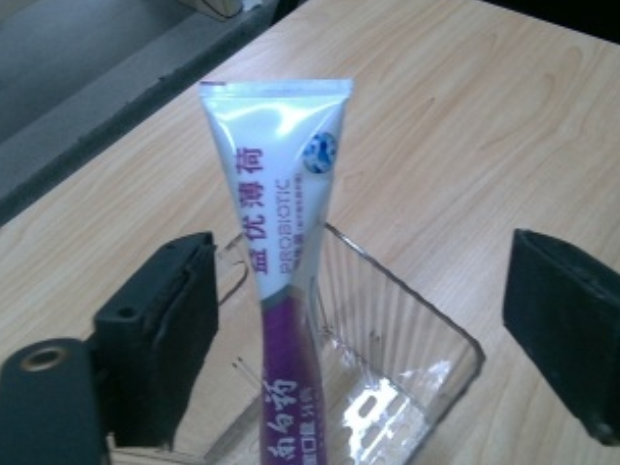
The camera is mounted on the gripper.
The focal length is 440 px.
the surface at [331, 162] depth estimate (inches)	5.4
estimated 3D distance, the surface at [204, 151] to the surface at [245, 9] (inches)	53.9
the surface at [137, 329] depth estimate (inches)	2.6
